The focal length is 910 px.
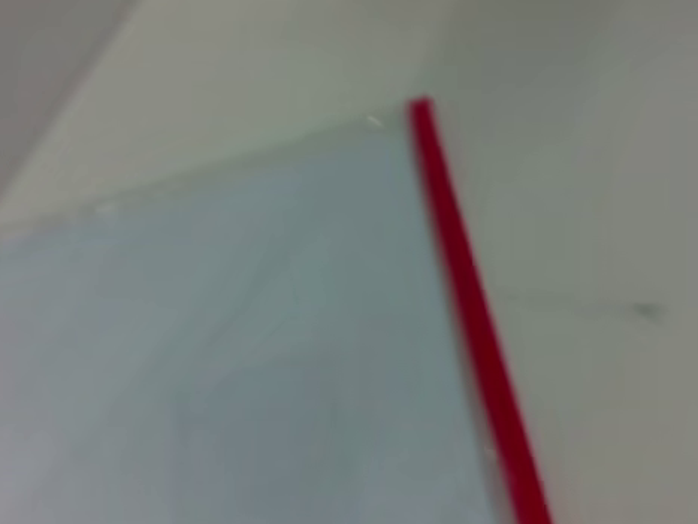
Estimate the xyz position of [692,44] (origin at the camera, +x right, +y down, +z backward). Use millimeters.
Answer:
(133, -84, -368)

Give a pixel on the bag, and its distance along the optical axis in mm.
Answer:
(201, 408), 332 mm

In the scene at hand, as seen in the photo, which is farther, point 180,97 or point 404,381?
point 180,97

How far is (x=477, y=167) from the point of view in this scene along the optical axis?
36.2cm

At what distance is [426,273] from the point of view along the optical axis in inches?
13.30

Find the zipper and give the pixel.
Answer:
(485, 365)

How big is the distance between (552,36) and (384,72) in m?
0.072

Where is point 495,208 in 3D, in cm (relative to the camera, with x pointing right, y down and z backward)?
(5.5, -2.0, -34.8)

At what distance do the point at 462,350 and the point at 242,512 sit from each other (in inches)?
3.68

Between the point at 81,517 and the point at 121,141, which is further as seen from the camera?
the point at 121,141

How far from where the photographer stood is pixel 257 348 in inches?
13.33

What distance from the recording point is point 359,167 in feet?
1.238

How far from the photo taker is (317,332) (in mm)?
335

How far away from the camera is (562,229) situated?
334mm

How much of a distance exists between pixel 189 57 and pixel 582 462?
288 mm

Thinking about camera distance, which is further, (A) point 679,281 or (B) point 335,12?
(B) point 335,12

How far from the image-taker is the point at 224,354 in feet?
1.120

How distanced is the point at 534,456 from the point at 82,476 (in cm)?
16.3

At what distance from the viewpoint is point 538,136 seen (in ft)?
1.190
